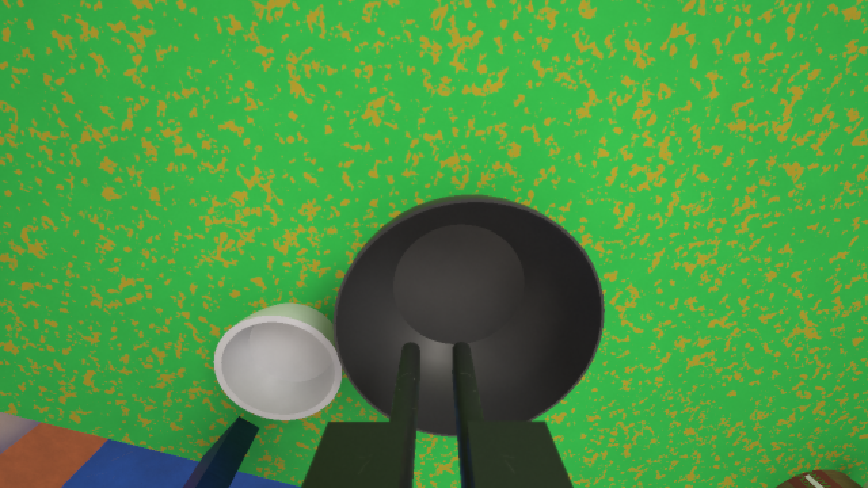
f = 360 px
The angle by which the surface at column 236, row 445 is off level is 90 deg.
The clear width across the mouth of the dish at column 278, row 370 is 55 mm.
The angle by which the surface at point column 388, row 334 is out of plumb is 41 deg.
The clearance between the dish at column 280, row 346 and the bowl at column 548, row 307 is 14 mm.
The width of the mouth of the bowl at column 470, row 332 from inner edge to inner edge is 109 mm.
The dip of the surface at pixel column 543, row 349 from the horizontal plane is 62 deg.
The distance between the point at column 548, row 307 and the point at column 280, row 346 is 145 mm.
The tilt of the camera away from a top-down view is 19 deg.
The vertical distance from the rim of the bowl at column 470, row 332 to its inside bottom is 42 mm.
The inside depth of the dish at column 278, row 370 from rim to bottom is 20 mm.
